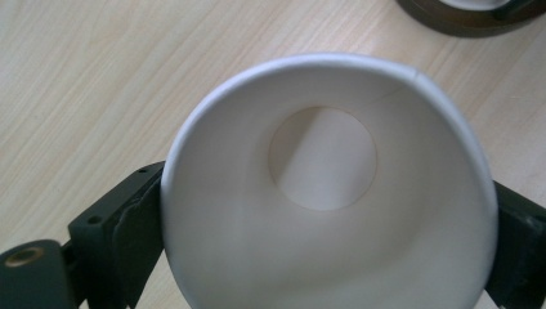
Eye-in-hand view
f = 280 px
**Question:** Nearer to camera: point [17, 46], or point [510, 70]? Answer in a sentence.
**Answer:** Point [510, 70] is closest.

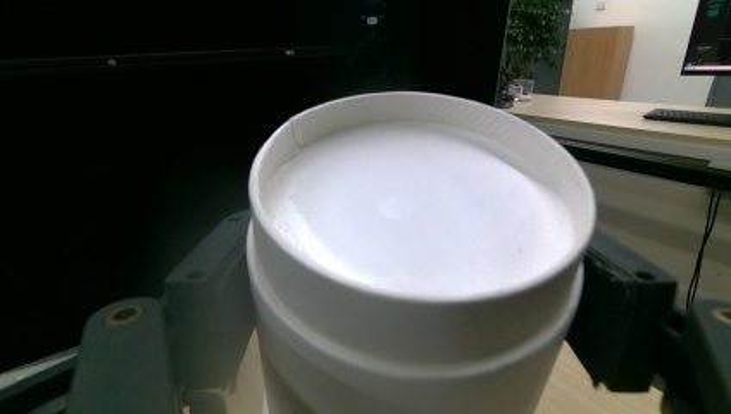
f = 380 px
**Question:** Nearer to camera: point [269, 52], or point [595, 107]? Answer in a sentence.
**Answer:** Point [269, 52] is closest.

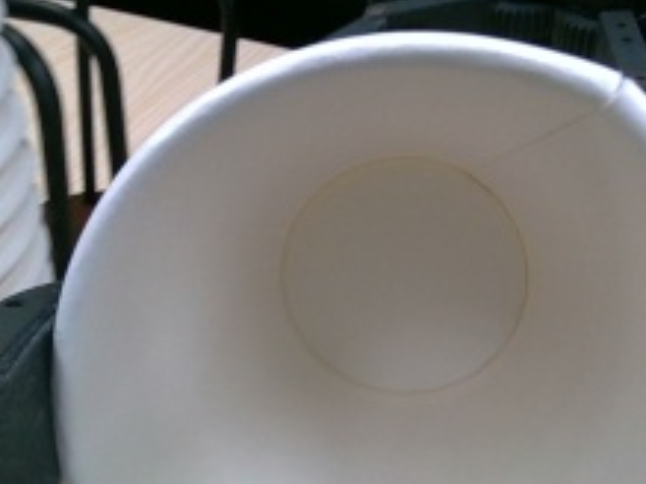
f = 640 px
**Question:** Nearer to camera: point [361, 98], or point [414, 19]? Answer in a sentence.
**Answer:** Point [361, 98] is closest.

